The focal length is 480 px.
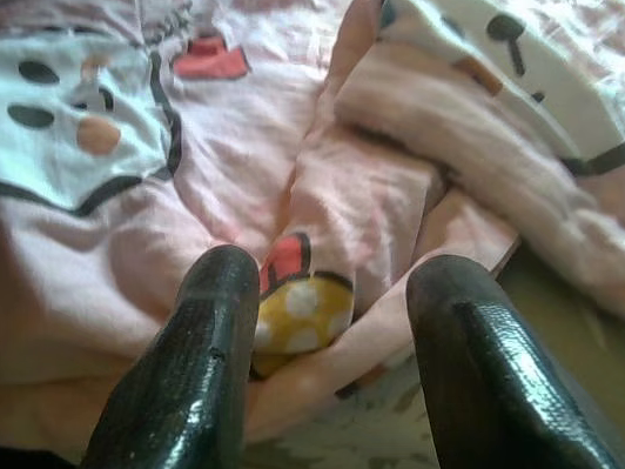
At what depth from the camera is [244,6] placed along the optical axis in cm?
42.3

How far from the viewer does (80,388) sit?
0.21m

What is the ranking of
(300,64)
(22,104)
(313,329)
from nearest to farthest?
1. (313,329)
2. (22,104)
3. (300,64)

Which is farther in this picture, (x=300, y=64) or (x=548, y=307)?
(x=300, y=64)

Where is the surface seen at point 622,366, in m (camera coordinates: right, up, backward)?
(0.155, -0.066, -0.237)

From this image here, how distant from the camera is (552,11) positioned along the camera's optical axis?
1.528 ft

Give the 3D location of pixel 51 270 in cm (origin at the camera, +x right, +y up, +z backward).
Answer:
(-11.9, -1.7, -21.0)

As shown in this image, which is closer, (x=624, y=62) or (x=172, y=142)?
(x=172, y=142)

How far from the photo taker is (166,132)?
298 millimetres

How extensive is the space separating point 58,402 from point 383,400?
157mm

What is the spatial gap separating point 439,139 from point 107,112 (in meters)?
0.20

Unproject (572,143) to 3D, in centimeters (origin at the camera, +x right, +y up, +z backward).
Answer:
(13.8, 4.8, -25.5)

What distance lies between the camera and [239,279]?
89 millimetres

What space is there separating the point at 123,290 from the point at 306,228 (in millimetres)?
89

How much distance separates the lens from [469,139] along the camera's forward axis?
0.24 metres

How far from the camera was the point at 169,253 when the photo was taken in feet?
0.73

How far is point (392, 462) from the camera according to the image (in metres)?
0.24

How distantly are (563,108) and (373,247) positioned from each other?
0.455 ft

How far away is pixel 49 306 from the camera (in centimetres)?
20.2

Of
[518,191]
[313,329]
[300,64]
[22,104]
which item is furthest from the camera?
[300,64]

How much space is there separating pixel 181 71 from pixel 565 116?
0.846ft

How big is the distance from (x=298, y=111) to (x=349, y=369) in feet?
0.66

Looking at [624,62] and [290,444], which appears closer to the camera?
[290,444]
